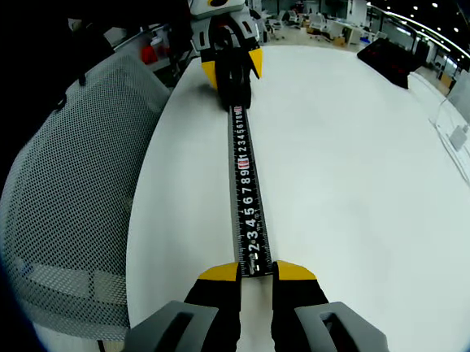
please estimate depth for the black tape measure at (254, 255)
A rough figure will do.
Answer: approximately 117 mm
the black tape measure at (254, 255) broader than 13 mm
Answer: yes
